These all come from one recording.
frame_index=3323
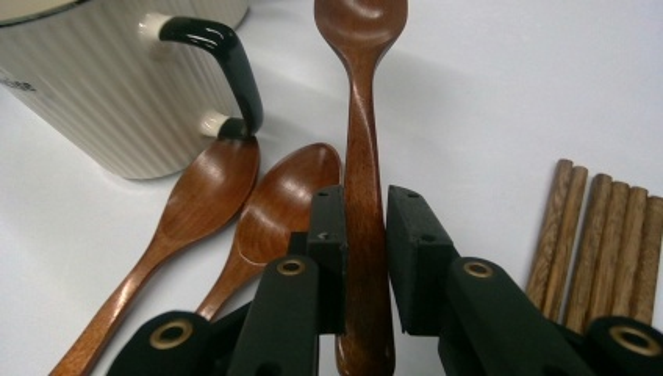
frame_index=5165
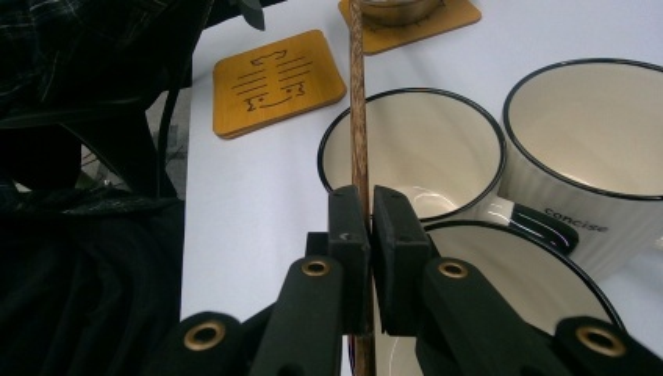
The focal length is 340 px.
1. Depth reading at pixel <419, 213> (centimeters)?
About 23.8 centimeters
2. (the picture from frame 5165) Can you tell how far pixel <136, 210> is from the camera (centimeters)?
About 40.7 centimeters
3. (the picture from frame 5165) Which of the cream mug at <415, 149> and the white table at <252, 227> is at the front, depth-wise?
The cream mug
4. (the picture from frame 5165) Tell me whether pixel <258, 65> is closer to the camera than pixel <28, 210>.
No
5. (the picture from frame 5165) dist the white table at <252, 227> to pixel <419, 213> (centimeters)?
About 13.2 centimeters
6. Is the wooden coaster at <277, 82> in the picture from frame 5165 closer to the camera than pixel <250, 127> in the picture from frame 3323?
No
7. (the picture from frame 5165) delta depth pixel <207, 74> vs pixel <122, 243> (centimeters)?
About 7.3 centimeters
